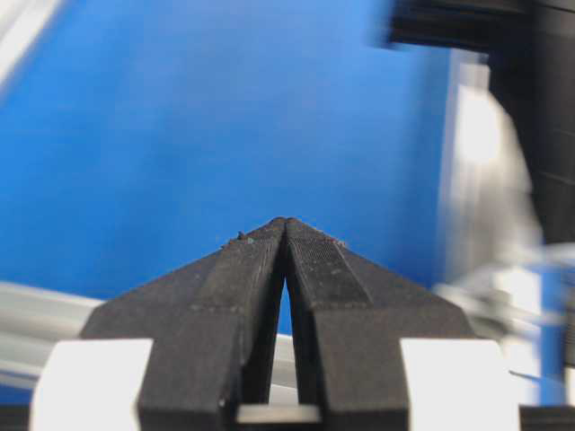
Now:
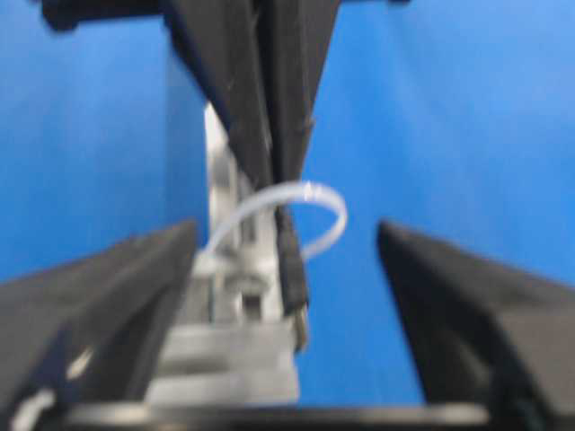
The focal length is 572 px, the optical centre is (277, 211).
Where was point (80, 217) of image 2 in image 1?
[324, 222]
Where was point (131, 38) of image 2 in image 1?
[387, 56]
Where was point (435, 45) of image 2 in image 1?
out of view
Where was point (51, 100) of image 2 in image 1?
[306, 101]
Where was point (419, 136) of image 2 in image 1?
out of view
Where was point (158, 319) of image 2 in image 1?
on the gripper
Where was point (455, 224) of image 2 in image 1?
out of view
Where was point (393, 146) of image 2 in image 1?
out of view
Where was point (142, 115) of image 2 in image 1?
[392, 134]
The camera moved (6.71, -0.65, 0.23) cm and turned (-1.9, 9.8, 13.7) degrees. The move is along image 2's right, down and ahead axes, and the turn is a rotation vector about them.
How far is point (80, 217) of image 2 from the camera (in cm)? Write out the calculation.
Same point in image 1: (324, 222)
Lens distortion: small
Without the rotation = (324, 222) rotated by (1.9, -9.8, -13.7) degrees = (226, 203)
Parallax in x = 226 - 80 = 146 px
Pixels from centre = 226 - 277 = -51 px
Depth = (focal length * move right - pixels from centre * move ahead) / parallax = (572 * 6.71 - (-51) * 0.23) / 146 = (3838.12 - (-11.73)) / 146 = 3849.85 / 146 = 26.4 cm
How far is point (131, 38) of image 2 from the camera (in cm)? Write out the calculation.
Same point in image 1: (387, 56)
Lens distortion: small
Without the rotation = (387, 56) rotated by (1.9, -9.8, -13.7) degrees = (248, 28)
Parallax in x = 248 - 131 = 117 px
Pixels from centre = 248 - 277 = -29 px
Depth = (focal length * move right - pixels from centre * move ahead) / parallax = (572 * 6.71 - (-29) * 0.23) / 117 = (3838.12 - (-6.67)) / 117 = 3844.79 / 117 = 32.9 cm
